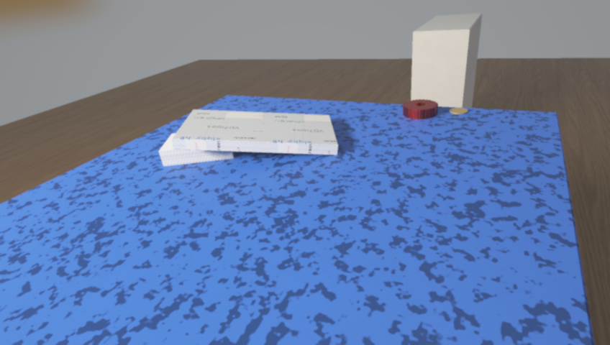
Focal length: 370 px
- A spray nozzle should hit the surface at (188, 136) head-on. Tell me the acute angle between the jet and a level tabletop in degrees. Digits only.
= 81
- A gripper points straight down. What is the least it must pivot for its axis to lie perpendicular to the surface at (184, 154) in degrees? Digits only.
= 90
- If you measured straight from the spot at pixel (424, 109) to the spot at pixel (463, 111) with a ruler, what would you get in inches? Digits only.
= 2.4
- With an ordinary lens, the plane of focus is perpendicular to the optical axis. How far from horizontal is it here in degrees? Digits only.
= 62
